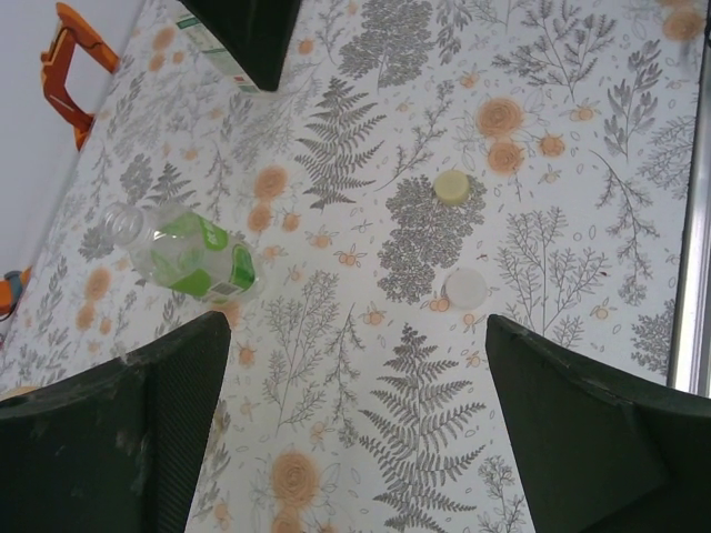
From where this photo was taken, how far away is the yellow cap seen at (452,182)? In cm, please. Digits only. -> 38.4
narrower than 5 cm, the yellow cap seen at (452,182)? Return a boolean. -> True
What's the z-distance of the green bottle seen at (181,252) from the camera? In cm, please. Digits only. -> 33.9
